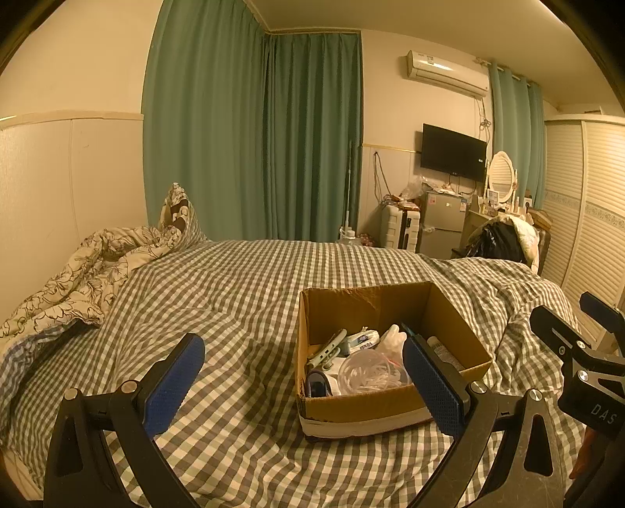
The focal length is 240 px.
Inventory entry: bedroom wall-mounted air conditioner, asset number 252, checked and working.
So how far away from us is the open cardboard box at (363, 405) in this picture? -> 0.6 ft.
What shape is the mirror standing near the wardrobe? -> The mirror is oval.
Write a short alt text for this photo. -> Bedroom seen past black gripper jaws
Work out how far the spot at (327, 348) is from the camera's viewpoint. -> 1.0 ft.
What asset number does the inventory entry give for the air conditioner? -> The air conditioner's asset number is 252.
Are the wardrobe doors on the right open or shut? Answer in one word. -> Shut
